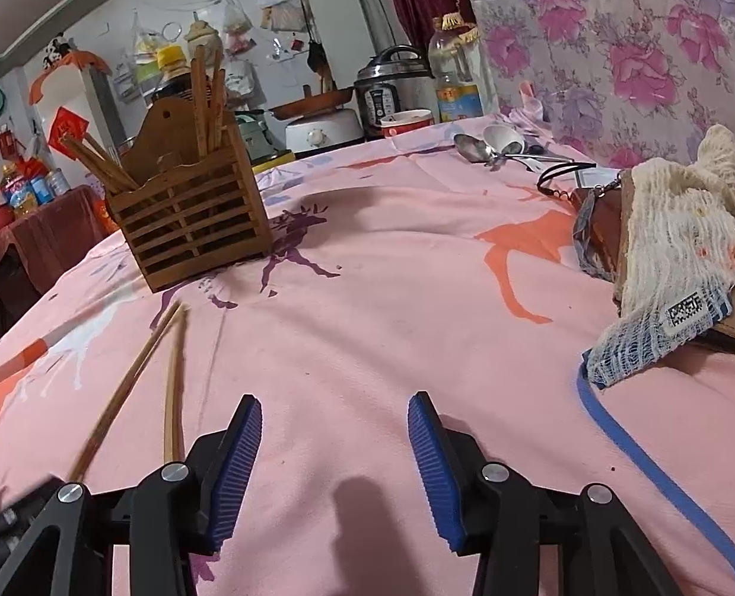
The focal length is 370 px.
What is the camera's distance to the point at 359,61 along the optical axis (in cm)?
199.1

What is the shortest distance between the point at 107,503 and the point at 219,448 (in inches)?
1.34

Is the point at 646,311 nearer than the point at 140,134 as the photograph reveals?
Yes

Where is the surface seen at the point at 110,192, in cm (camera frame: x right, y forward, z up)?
(-25.7, 29.1, 11.0)

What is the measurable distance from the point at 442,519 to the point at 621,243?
0.558 feet

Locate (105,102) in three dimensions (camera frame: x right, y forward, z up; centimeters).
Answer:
(-186.3, 186.2, 146.5)

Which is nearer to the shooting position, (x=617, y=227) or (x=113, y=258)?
(x=617, y=227)

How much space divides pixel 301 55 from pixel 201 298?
2453 millimetres

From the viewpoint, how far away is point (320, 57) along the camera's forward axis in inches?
80.47

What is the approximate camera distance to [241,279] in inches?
11.98

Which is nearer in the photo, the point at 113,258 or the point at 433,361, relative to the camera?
the point at 433,361

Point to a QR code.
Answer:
(685, 307)

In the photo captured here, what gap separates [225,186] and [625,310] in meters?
0.33

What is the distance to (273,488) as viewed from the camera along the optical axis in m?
0.13

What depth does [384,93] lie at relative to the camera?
0.87m

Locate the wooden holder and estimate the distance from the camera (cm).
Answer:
[193, 215], 32.4 cm

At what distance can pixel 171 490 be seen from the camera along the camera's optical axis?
63mm

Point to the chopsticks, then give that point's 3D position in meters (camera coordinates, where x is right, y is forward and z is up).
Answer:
[174,385], at (-0.120, 0.200, -0.054)

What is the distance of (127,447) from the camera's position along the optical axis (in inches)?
6.27

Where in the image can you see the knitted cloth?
(691, 227)

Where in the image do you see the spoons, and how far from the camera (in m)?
[489, 147], 0.504 m

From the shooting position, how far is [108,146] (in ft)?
6.29
